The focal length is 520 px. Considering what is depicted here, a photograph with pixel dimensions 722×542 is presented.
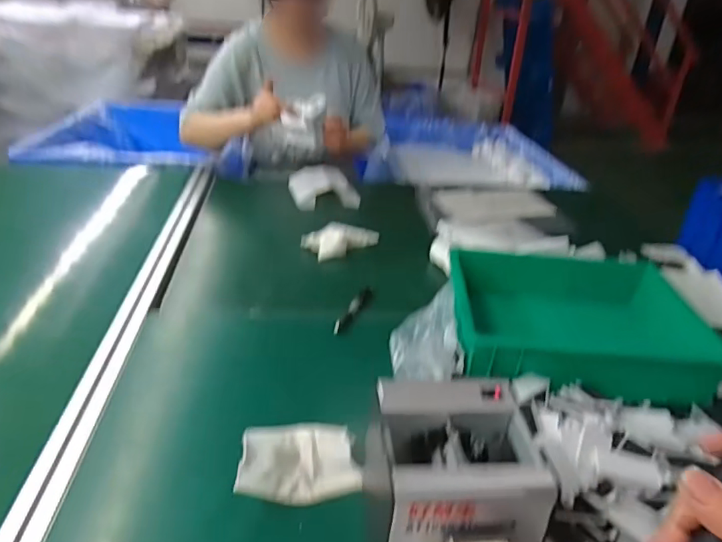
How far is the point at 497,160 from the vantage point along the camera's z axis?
70.41 inches

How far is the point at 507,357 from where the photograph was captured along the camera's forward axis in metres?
0.659

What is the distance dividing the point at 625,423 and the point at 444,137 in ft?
4.815

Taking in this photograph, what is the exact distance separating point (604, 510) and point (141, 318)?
62.3 centimetres

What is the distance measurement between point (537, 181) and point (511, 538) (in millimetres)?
1343

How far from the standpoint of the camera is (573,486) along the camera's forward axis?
0.519 metres

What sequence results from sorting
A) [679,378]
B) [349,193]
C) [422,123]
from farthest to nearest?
[422,123] → [349,193] → [679,378]

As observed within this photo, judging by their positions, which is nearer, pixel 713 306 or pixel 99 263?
pixel 713 306

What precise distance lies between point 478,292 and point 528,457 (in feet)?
1.572

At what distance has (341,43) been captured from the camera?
51.46 inches

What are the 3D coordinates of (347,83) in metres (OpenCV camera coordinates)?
(-0.034, -0.485, 1.356)

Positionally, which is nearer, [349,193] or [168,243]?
[168,243]

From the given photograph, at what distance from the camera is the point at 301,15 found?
1.246 metres

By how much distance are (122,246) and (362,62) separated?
186.0 centimetres

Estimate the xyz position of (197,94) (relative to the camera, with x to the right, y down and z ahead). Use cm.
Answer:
(-39.9, -43.0, 128.0)

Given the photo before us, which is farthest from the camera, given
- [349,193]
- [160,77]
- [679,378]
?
[160,77]

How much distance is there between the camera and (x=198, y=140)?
4.190ft

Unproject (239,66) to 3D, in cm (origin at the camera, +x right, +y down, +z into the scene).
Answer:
(-29.8, -50.1, 128.7)

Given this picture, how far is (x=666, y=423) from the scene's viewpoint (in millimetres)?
608

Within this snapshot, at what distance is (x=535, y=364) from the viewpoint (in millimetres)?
661

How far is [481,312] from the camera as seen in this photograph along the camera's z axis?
88.4cm

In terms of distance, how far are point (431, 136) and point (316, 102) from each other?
0.928 m

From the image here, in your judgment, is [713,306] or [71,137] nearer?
[713,306]
